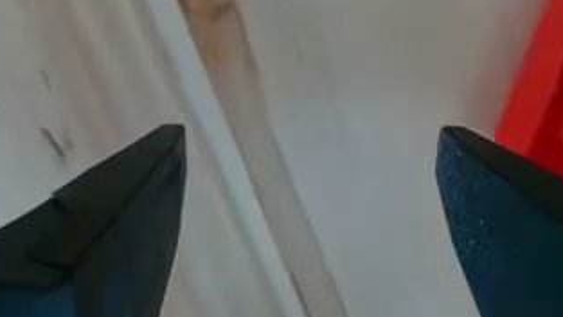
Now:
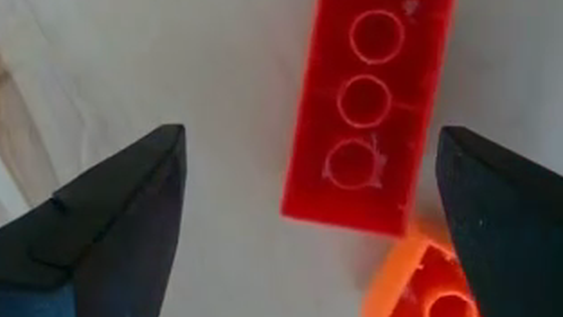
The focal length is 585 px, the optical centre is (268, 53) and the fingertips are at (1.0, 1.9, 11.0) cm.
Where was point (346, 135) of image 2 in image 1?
out of view
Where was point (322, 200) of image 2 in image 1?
[559, 159]
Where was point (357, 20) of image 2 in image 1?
out of view
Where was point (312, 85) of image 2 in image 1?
out of view
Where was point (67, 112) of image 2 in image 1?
[289, 51]
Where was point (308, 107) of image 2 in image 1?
out of view
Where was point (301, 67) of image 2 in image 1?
[526, 30]
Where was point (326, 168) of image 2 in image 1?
out of view
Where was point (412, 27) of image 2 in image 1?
out of view
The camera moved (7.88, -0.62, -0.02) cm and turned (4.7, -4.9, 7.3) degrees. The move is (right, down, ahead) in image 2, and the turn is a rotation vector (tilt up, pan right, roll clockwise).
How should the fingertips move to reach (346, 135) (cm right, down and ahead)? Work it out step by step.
Match in image 1: out of view, so can't triangulate
Depth by eye ≈ 14.0 cm
Right of the camera = (x - centre x) · depth / focal length = (346 - 268) · 14.0 / 585 = 1.9 cm
Down from the camera = (y - centre y) · depth / focal length = (135 - 53) · 14.0 / 585 = 2.0 cm
Offset = (right, down, depth) - fingertips = (1.9, 2.0, 14.0) - (1.0, 1.9, 11.0) = (0.9, 0.1, 3.0) cm
Is that point where the fingertips would close? no
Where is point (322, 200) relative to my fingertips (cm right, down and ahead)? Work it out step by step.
Match in image 1: (559, 159)
Lens distortion: small
With the camera's turn undone = (559, 159) rotated by (-4.7, 4.9, -7.3) degrees = (645, 172)
Disparity in x = 645 - 322 = 323 px
Pixels from centre = 645 - 268 = 377 px
Depth = (focal length · move right - pixels from centre · move ahead) / disparity = (585 · 7.88 - 377 · (-0.02)) / 323 = (4609.8 - (-7.54)) / 323 = 4617.34 / 323 = 14.3 cm
Right of the camera = (x - centre x) · depth / focal length = (322 - 268) · 14.3 / 585 = 1.3 cm
Down from the camera = (y - centre y) · depth / focal length = (200 - 53) · 14.3 / 585 = 3.6 cm
Offset = (right, down, depth) - fingertips = (1.3, 3.6, 14.3) - (1.0, 1.9, 11.0) = (0.3, 1.7, 3.3) cm
Is that point where the fingertips would close? no
